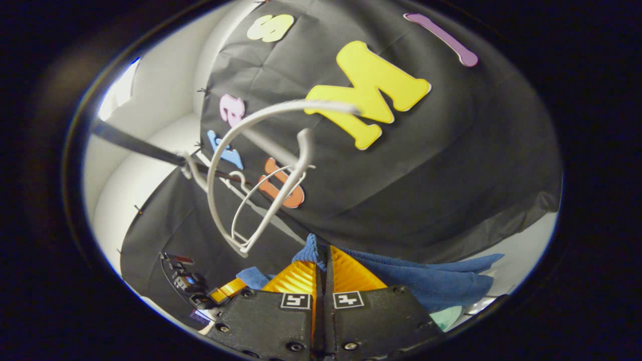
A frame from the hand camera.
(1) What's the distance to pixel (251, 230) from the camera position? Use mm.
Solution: It's about 911 mm away.
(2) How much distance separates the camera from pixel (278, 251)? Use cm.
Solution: I'd estimate 92 cm.
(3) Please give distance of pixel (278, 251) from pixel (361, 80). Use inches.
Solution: I get 42 in.
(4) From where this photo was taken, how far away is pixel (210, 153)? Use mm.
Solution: About 1034 mm from the camera.
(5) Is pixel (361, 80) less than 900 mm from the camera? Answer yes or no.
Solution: Yes
